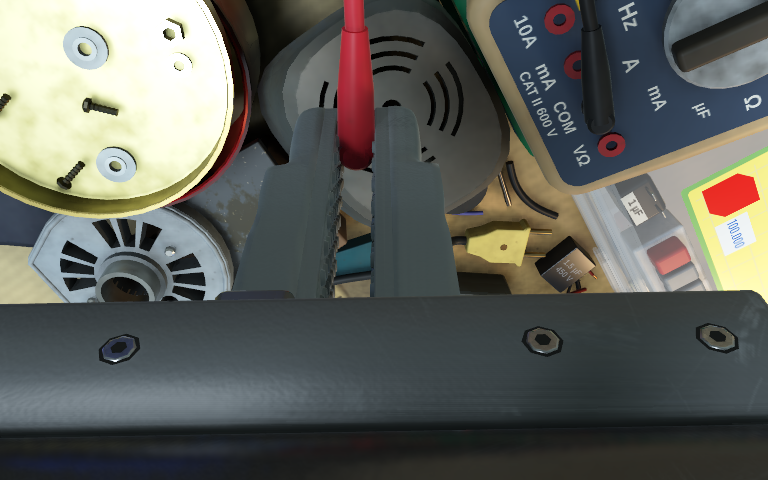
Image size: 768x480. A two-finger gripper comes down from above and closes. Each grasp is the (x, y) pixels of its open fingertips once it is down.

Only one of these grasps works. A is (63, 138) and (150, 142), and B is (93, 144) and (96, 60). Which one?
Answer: B

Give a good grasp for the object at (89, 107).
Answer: [[99, 73], [107, 132]]

